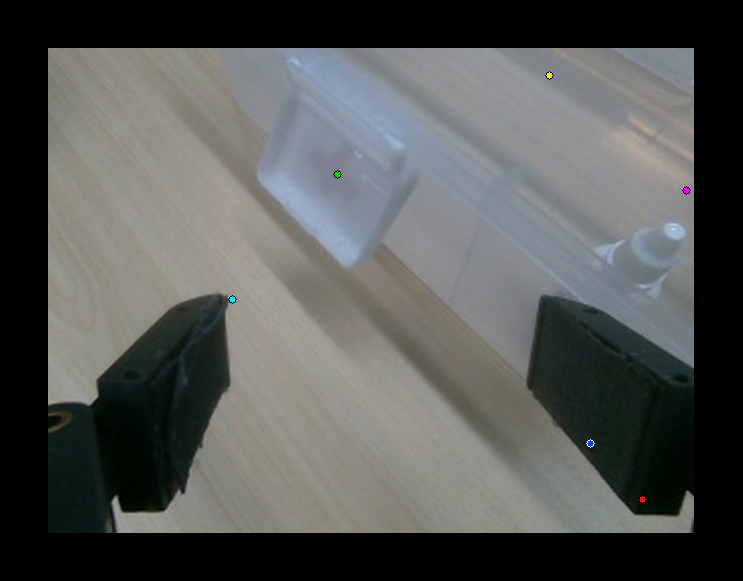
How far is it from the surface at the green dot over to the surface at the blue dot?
0.132 metres.

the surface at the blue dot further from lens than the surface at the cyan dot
No.

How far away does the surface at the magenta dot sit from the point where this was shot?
0.260 metres.

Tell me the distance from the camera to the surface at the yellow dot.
0.295 metres.

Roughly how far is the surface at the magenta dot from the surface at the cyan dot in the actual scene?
0.261 metres.

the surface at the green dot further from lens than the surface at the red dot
Yes.

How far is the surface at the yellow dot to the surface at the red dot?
0.290 metres.

